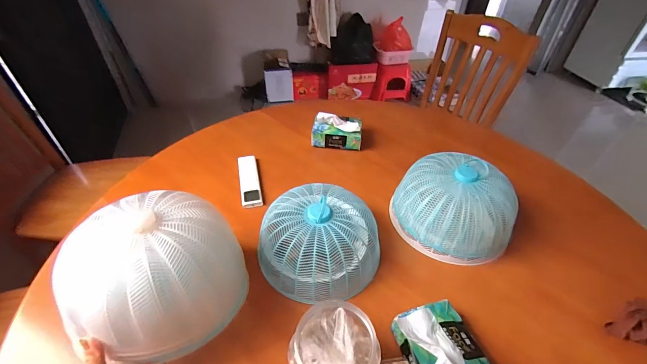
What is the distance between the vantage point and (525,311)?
55.3 centimetres

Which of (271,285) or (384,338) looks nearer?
(384,338)

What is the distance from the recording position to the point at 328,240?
1.756ft

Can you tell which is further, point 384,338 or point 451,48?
point 451,48

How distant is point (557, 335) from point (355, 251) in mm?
359

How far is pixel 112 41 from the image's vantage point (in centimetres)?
211.9

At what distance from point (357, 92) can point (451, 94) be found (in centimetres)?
112.0

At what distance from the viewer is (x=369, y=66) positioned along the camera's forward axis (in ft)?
7.850

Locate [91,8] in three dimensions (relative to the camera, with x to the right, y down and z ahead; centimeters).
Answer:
(-142.8, -106.9, 194.3)

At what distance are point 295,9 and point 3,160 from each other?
1.947 m

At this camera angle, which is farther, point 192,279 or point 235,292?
point 235,292

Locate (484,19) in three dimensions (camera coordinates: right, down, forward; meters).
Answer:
(0.643, -0.650, 1.263)

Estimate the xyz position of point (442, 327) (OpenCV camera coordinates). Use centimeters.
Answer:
(17.8, 21.7, 47.1)

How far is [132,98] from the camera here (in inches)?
92.03

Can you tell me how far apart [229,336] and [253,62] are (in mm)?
2270

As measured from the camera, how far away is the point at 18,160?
1.176 m

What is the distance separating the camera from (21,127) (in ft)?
3.965

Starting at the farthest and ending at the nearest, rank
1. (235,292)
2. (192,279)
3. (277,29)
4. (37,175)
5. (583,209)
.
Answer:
(277,29)
(37,175)
(583,209)
(235,292)
(192,279)

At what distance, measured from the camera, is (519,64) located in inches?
46.60

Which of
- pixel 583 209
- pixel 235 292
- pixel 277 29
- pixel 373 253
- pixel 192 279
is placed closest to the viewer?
pixel 192 279

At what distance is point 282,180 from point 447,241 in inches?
15.80

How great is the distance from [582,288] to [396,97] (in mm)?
2064

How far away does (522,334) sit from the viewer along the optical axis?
52.9 centimetres
